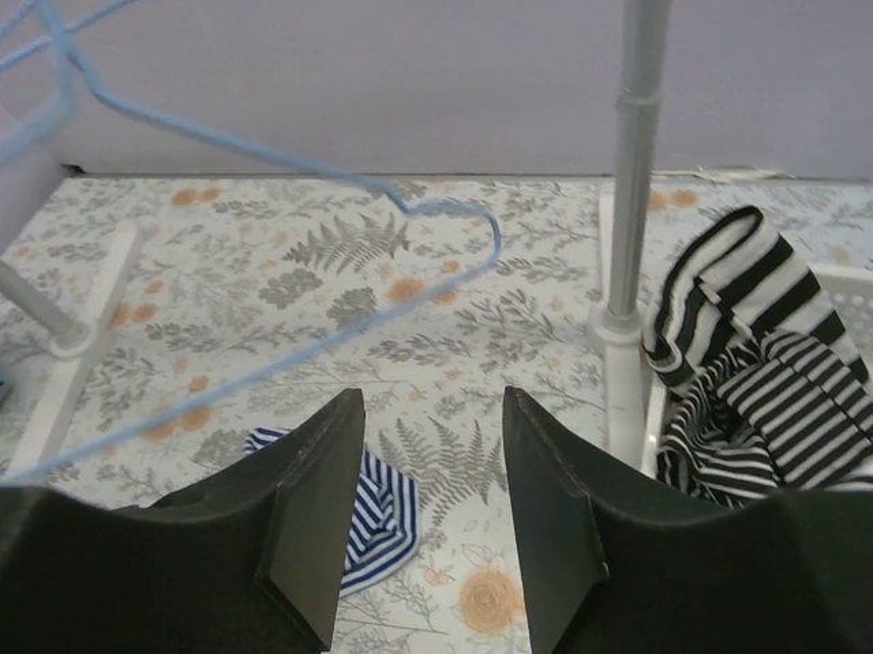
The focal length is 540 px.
Operator: Suppose the image is cut down the middle and the two halves trade places. Would the part of the perforated white basket seen at <847, 285> then sit in the right-hand half? Return JSON.
Robot: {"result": "no"}
Operator: After a vertical flip (top swapped with bottom), which half of the image would the black-and-white striped garment seen at <738, 285> be in, left or right? Return JSON.
Robot: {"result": "right"}
